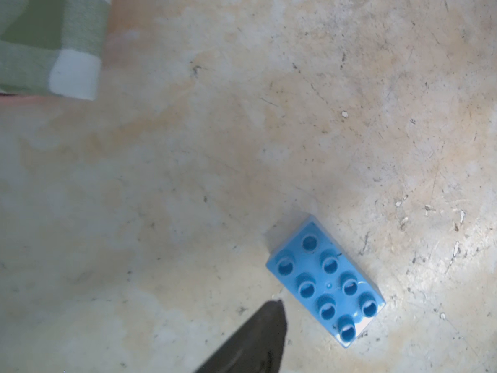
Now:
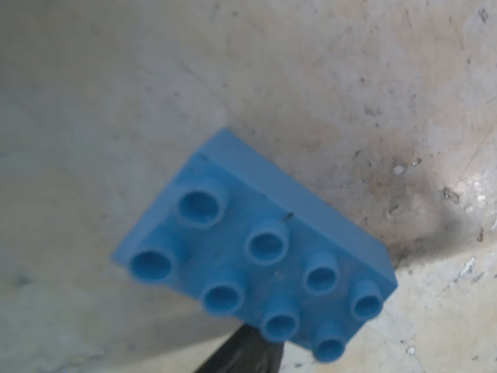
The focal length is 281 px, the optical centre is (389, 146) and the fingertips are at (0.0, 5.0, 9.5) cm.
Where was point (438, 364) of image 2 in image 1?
[465, 324]
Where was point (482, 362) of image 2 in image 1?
[495, 316]
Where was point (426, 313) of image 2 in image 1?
[442, 286]
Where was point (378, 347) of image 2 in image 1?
[421, 317]
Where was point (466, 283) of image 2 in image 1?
[460, 259]
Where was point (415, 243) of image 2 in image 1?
[421, 242]
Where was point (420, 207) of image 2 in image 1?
[416, 220]
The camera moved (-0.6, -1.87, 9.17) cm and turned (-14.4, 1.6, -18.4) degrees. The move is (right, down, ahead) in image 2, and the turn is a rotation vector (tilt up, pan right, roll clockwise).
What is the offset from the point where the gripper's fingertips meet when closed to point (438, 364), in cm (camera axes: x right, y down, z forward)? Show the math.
Same point in image 1: (465, 324)
Lens distortion: small
Without the rotation = (465, 324) rotated by (14.4, -1.6, 18.4) degrees = (406, 249)
Disparity in y = 249 − 364 = -115 px
Pixels from centre = 249 − 146 = 103 px
Depth = (focal length × move down − pixels from centre × move ahead) ÷ disparity = (281 × (-1.87) − 103 × 9.17) ÷ (-115) = (-525.47 − 944.51) ÷ (-115) = -1469.98 ÷ (-115) = 12.8 cm
Right of the camera ≈ 2.2 cm
Down from the camera ≈ 9.3 cm
Offset = (right, down, depth) − fingertips = (2.2, 9.3, 12.8) − (0.0, 5.0, 9.5) = (2.2, 4.3, 3.3) cm
If I closed now, would that point be between the fingertips? no
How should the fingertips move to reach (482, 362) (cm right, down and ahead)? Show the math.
Same point in image 1: (495, 316)
Lens distortion: small
Without the rotation = (495, 316) rotated by (14.4, -1.6, 18.4) degrees = (433, 250)
Disparity in y = 250 − 362 = -112 px
Pixels from centre = 250 − 146 = 104 px
Depth = (focal length × move down − pixels from centre × move ahead) ÷ disparity = (281 × (-1.87) − 104 × 9.17) ÷ (-112) = (-525.47 − 953.68) ÷ (-112) = -1479.15 ÷ (-112) = 13.2 cm
Right of the camera ≈ 4.3 cm
Down from the camera ≈ 9.5 cm
Offset = (right, down, depth) − fingertips = (4.3, 9.5, 13.2) − (0.0, 5.0, 9.5) = (4.3, 4.5, 3.7) cm
If I closed now, would that point be between the fingertips? no
